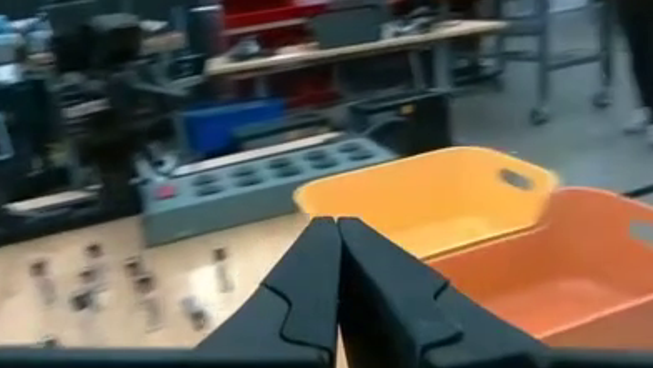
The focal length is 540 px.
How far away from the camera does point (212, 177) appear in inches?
26.86

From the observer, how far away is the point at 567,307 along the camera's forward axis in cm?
41.7

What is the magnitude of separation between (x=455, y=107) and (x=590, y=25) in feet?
4.176

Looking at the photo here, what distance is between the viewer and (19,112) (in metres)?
2.259

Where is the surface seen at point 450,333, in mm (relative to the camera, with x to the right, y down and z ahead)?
(14, 17, 65)

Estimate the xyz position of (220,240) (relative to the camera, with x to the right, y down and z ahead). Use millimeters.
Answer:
(-119, 62, 601)

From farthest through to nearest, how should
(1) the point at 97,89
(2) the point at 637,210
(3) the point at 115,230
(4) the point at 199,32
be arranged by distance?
(4) the point at 199,32 > (3) the point at 115,230 > (1) the point at 97,89 > (2) the point at 637,210

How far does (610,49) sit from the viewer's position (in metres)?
3.748

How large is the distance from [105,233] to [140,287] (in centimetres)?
17.5

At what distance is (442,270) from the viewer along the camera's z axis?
407mm

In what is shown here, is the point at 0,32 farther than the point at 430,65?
No

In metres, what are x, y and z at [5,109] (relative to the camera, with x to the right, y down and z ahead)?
(-1.408, -0.326, 2.245)

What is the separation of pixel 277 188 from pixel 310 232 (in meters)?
0.542

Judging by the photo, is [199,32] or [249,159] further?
[199,32]

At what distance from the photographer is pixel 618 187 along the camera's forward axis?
98.75 inches

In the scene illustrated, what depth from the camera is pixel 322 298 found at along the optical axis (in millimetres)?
72

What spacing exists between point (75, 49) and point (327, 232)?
570 millimetres

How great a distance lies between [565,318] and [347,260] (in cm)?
36.9

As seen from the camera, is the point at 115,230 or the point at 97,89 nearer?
the point at 97,89

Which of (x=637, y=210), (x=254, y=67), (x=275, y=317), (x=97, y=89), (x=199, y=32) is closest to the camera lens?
(x=275, y=317)

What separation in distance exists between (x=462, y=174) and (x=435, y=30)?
2922 millimetres

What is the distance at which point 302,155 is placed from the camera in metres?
0.732

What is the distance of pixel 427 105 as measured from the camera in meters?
2.533
